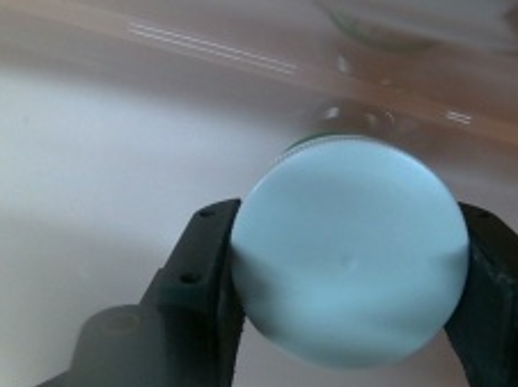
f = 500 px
Operator: Give me the depth of the white ball at (347, 232). Answer in mm.
Robot: 85
Operator: Not the length, the width: how wide is the white ball at (347, 232) (mm)?
Robot: 40
